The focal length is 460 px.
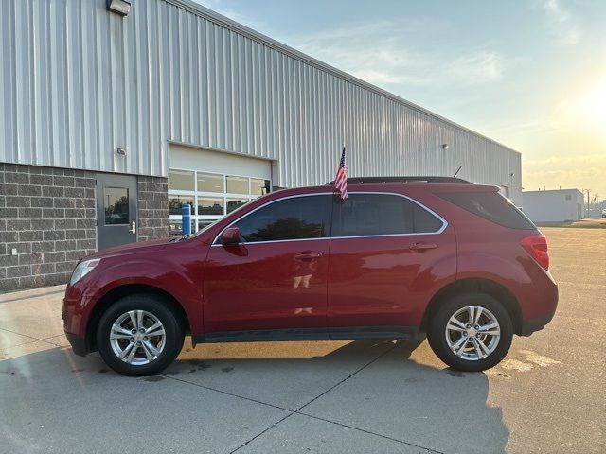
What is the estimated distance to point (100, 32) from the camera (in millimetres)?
10094

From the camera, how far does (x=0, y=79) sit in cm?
855

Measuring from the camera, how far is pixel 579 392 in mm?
3988

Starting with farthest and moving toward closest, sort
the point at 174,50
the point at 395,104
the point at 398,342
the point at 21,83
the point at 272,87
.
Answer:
the point at 395,104 → the point at 272,87 → the point at 174,50 → the point at 21,83 → the point at 398,342

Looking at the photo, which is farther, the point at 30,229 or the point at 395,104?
the point at 395,104

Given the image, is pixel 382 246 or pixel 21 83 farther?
pixel 21 83

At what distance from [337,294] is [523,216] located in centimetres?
208

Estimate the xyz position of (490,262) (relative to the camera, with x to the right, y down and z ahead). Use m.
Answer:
(1.82, 0.35, 4.48)

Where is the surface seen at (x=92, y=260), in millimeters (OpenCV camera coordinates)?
(-2065, 329, 4508)

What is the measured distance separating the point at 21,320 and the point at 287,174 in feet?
33.0

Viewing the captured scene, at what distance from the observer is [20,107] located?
8.81 metres

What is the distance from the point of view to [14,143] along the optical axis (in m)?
8.75

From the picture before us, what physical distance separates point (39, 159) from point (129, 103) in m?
2.47

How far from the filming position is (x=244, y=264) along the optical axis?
4457mm

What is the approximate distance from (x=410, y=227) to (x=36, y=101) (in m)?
8.12

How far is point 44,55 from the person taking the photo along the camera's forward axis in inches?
360

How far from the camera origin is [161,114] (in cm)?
1135

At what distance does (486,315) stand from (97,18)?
9.95 meters

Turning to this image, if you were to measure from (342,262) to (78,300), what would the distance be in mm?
2567

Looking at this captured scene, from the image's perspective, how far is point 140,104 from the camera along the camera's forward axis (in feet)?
35.8

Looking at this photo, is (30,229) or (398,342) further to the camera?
(30,229)

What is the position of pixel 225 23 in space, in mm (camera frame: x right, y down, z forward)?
(-2154, -5694, 12836)

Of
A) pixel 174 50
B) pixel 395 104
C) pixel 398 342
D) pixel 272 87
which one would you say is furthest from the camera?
pixel 395 104
